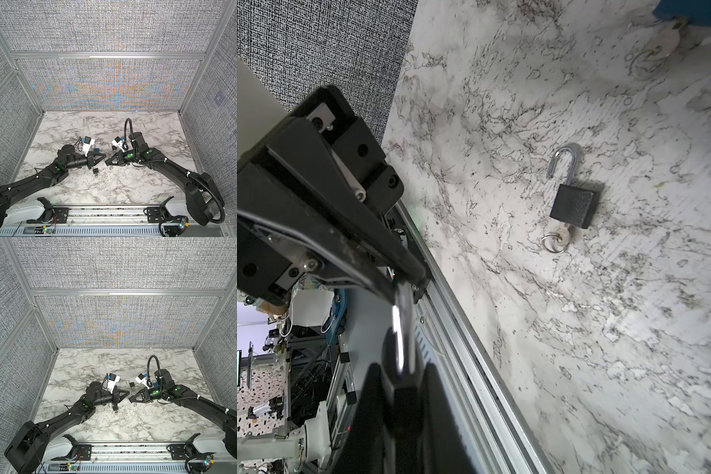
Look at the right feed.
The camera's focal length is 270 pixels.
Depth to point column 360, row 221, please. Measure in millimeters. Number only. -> 77
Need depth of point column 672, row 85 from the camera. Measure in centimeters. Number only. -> 20.7
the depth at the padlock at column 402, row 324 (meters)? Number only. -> 0.071
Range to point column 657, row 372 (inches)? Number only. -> 8.3
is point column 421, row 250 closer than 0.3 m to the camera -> No.
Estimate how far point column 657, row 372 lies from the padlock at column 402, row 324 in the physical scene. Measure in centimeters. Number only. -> 20.2
